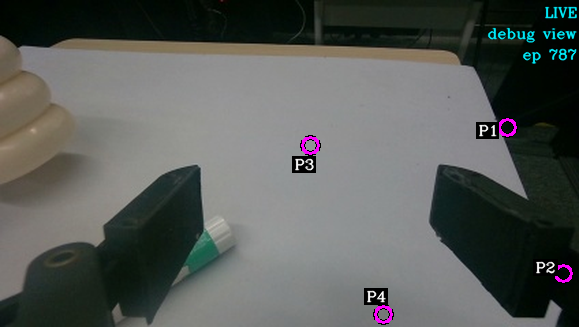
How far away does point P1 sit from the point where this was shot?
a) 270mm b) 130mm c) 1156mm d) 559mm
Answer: c)
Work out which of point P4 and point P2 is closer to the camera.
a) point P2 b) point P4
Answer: a)
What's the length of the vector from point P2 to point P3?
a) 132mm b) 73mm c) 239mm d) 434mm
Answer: c)
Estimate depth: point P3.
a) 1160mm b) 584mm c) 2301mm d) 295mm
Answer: d)
